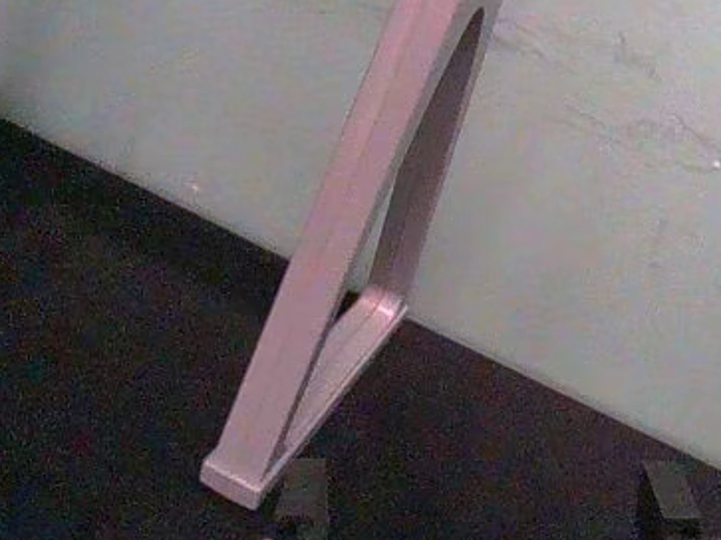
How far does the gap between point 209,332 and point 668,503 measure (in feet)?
0.924

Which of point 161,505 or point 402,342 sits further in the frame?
point 402,342

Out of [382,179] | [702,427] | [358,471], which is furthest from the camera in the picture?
[702,427]

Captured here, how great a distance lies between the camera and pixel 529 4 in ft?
1.218

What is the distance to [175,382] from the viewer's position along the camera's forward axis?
1.171 ft

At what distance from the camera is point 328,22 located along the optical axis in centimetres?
41.7

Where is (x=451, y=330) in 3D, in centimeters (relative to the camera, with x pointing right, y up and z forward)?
(5.4, -3.5, 45.3)

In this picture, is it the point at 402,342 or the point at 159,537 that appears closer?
the point at 159,537

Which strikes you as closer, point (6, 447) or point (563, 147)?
point (6, 447)

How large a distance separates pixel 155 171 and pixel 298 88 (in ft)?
0.377

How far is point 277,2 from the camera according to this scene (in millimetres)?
424

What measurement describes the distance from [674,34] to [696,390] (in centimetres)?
19.0

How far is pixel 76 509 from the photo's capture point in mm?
290

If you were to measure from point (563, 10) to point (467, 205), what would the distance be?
113 millimetres

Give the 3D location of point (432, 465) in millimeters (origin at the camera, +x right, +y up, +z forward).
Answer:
(33, -88, 357)

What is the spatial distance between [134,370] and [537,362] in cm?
21.6

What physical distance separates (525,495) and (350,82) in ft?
0.761

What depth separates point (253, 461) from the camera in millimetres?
305

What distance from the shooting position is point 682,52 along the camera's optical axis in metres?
0.353

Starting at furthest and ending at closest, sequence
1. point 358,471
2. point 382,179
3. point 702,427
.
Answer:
point 702,427 > point 358,471 > point 382,179

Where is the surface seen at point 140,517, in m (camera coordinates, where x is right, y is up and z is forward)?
(-0.078, -0.089, 0.294)

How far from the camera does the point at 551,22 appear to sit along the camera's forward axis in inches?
14.58

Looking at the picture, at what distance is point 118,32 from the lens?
0.468 m
